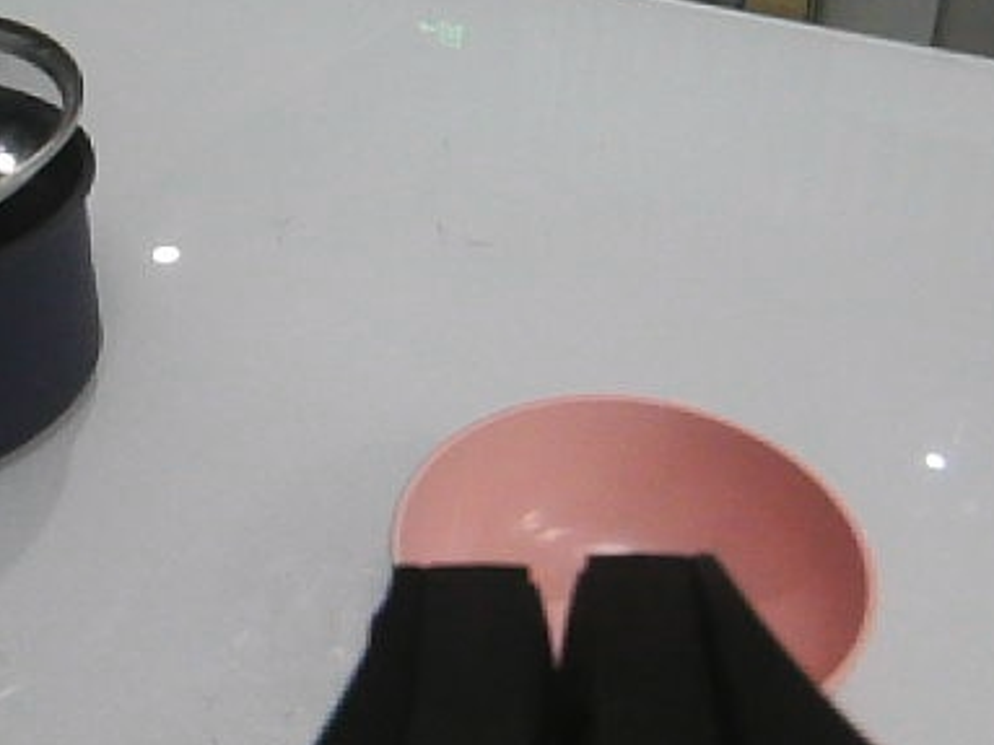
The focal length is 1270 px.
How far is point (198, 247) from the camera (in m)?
0.57
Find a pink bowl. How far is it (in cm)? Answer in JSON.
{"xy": [548, 484], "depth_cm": 40.7}
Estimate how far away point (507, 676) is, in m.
0.09
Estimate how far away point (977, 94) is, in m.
0.80
